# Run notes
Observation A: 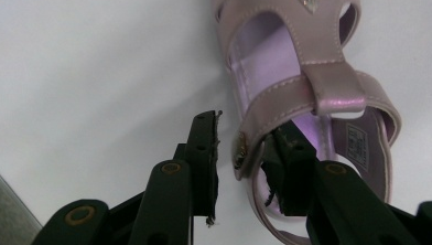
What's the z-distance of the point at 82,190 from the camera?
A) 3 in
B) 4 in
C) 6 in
C)
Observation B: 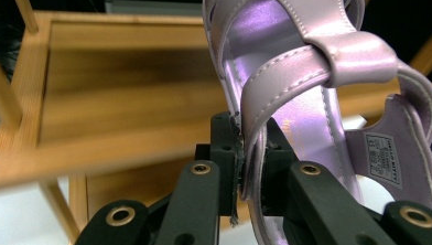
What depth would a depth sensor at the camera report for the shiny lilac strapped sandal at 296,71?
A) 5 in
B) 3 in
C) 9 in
B)
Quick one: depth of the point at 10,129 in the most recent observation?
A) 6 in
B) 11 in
A)
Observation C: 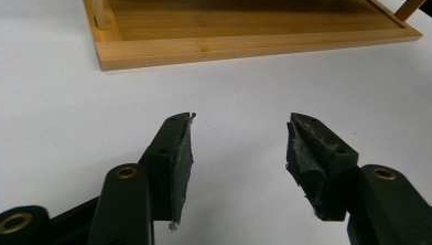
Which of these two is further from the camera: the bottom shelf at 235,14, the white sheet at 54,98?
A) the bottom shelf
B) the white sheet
A)
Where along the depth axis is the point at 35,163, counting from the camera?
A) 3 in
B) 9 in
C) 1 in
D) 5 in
D)
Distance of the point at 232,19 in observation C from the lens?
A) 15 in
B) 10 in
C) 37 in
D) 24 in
B)
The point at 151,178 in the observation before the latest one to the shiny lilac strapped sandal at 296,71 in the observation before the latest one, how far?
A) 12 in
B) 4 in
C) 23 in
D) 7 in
A)
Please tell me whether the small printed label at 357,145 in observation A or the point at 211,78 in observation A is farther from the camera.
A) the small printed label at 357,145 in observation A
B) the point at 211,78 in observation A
B)
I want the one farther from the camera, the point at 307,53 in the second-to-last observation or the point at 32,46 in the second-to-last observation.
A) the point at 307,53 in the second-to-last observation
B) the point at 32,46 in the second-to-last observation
B)
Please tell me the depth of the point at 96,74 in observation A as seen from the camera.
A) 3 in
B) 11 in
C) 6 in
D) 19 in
C)
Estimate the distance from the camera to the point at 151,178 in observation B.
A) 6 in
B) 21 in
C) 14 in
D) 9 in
C)
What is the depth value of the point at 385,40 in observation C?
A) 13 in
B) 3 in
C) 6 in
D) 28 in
A)
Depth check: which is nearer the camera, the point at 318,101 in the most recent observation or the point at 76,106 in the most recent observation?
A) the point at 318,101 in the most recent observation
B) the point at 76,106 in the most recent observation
B)
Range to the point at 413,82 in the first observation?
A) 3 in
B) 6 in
B)
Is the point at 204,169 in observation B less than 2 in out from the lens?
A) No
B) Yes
A)
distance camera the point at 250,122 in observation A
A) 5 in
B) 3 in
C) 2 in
B)
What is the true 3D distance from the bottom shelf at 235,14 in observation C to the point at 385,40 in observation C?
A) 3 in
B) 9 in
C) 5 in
B)
